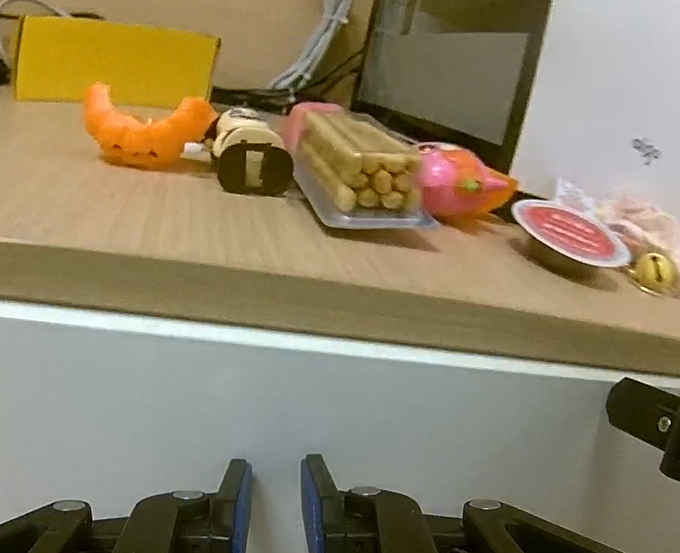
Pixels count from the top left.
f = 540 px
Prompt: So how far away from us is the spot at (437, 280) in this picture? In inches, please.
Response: It's roughly 6.6in from the lens.

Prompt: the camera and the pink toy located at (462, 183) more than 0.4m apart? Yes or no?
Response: No.

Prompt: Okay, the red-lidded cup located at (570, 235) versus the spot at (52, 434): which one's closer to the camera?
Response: The spot at (52, 434), it seems.

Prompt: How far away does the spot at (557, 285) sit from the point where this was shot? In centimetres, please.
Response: Depth: 20.2cm.

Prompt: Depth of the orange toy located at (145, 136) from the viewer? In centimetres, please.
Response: I'd say 20.3cm.

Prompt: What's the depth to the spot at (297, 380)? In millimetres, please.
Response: The depth is 149mm.

